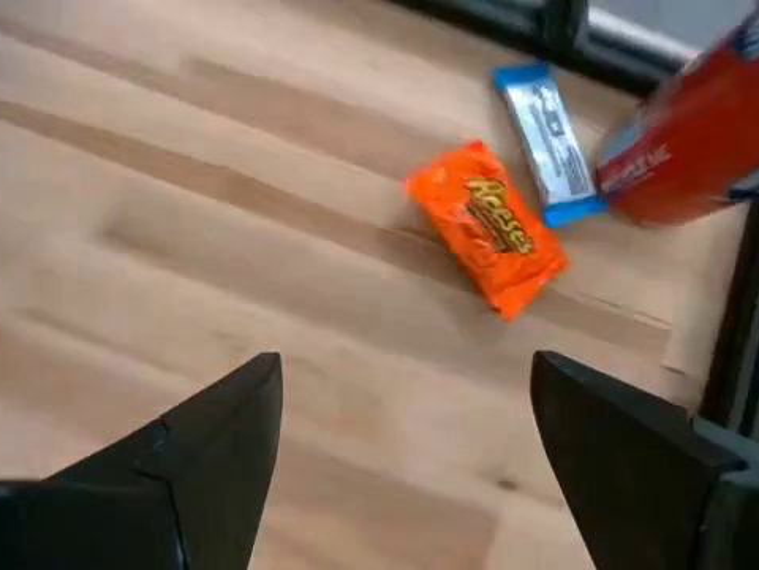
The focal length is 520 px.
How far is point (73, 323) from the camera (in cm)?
25.8
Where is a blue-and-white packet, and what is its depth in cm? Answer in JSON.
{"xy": [541, 122], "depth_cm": 27.9}
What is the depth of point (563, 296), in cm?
27.8
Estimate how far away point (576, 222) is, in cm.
28.3
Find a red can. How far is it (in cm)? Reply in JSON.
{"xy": [728, 111], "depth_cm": 19.3}
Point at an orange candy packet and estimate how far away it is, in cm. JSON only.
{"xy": [490, 230], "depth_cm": 26.3}
